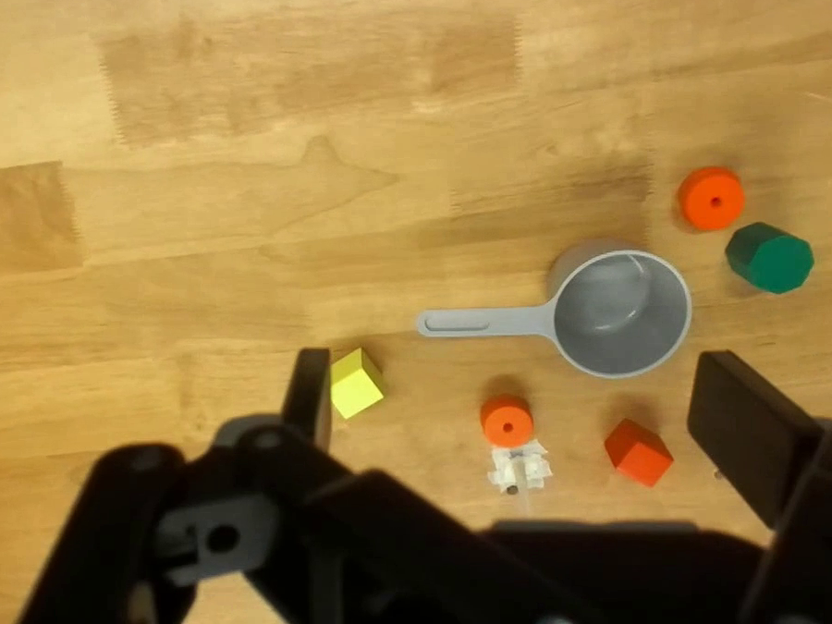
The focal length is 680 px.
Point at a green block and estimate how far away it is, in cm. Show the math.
Position in the image: (776, 260)
Edge pixels: (755, 288), (780, 231)
Apparent size = sqrt((780 - 755)^2 + (288 - 231)^2) = 62 px
Actual size ≈ 3.8 cm
Depth = focal length * actual size / apparent size = 680 * 3.8 / 62 = 41.7 cm
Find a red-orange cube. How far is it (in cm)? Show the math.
Position in the image: (640, 455)
Edge pixels: (621, 474), (653, 431)
Apparent size = sqrt((653 - 621)^2 + (474 - 431)^2) = 54 px
Actual size ≈ 4.1 cm
Depth = focal length * actual size / apparent size = 680 * 4.1 / 54 = 51.6 cm
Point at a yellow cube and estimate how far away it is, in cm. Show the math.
Position in the image: (356, 385)
Edge pixels: (337, 358), (367, 408)
Apparent size = sqrt((367 - 337)^2 + (408 - 358)^2) = 58 px
Actual size ≈ 4.3 cm
Depth = focal length * actual size / apparent size = 680 * 4.3 / 58 = 50.4 cm
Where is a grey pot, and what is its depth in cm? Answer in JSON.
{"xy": [622, 314], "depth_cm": 48.1}
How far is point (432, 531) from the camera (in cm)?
8.6
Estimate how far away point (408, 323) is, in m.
0.49
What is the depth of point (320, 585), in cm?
9.7
